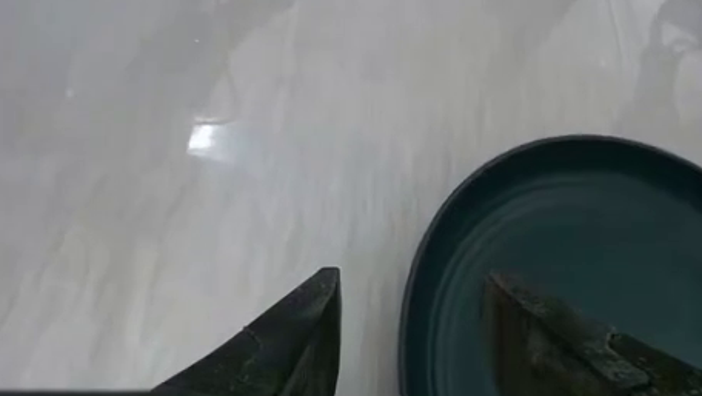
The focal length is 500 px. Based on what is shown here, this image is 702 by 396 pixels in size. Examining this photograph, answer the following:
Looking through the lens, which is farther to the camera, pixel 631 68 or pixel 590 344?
pixel 631 68

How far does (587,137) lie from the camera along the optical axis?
0.221 meters

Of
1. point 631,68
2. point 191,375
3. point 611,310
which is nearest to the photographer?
point 191,375

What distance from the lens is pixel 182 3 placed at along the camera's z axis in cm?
23.5

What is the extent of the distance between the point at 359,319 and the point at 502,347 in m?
0.105

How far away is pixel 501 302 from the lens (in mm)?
88

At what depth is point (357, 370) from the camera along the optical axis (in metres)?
0.180

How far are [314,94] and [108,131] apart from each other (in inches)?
3.43

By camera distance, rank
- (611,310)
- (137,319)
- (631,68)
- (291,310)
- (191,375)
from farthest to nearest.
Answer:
(631,68) → (611,310) → (137,319) → (291,310) → (191,375)

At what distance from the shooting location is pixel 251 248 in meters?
0.189

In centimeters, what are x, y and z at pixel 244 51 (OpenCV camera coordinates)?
(-4.9, -6.7, 23.0)

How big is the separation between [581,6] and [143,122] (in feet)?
0.834

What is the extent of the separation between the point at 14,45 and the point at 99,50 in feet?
0.104

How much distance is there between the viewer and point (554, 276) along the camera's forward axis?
8.21 inches

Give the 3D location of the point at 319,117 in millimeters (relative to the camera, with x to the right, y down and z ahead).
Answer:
(-14, -36, 224)

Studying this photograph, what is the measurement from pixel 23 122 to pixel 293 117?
104mm

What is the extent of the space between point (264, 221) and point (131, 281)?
0.051 metres

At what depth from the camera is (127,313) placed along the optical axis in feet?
0.556

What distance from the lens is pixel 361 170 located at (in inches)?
8.54

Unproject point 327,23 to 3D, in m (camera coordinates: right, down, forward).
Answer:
(-0.012, -0.086, 0.248)

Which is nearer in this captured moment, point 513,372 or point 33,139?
point 513,372

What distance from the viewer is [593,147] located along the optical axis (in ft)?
0.730
